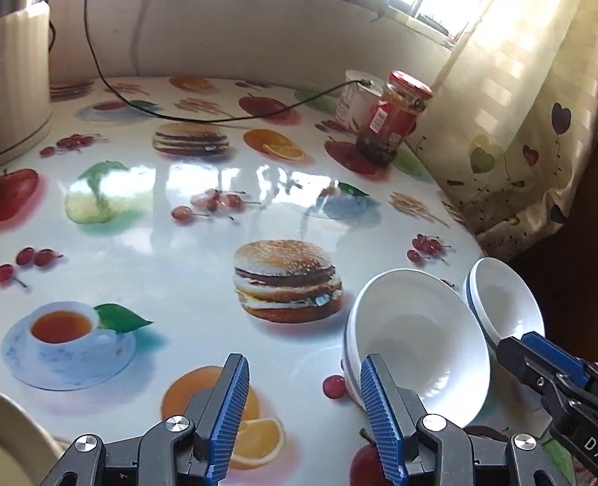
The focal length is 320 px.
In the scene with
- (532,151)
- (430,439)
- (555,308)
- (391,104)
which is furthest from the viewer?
(555,308)

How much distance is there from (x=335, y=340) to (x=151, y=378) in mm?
141

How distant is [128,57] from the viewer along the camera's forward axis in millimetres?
410

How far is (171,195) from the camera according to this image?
0.283 metres

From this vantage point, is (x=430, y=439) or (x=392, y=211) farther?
(x=392, y=211)

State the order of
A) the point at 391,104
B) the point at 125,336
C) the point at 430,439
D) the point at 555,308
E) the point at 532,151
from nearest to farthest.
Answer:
1. the point at 430,439
2. the point at 125,336
3. the point at 391,104
4. the point at 532,151
5. the point at 555,308

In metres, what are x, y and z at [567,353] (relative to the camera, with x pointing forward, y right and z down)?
(0.144, 0.180, 0.066)

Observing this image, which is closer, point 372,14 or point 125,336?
point 125,336

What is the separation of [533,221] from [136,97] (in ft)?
2.493

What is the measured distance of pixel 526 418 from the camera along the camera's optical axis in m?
0.238

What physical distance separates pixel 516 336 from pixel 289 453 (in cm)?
25.5

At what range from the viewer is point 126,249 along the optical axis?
0.229 meters

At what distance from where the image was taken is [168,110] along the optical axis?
0.384 metres

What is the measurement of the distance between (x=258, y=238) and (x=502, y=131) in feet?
1.602

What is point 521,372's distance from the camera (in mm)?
130

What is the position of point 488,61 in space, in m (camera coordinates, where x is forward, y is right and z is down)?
(0.431, 0.336, -0.343)

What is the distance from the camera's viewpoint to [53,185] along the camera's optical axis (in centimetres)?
24.5

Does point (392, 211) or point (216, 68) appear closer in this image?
point (392, 211)

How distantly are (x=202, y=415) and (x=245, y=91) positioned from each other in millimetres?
516

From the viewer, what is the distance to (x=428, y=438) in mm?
63

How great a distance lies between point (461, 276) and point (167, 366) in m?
0.328

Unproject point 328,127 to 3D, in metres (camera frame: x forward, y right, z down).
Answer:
(0.482, 0.046, -0.186)

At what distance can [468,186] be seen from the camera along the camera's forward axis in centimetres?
56.1
